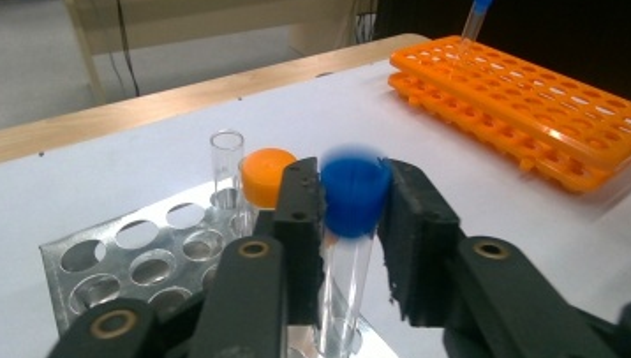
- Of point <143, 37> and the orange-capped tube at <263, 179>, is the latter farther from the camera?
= no
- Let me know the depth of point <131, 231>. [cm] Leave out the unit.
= 17.8
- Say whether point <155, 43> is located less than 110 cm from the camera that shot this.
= no
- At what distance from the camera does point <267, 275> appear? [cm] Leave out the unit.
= 6.6
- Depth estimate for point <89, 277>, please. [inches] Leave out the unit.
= 6.2
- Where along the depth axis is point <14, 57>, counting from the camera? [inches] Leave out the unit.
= 82.5
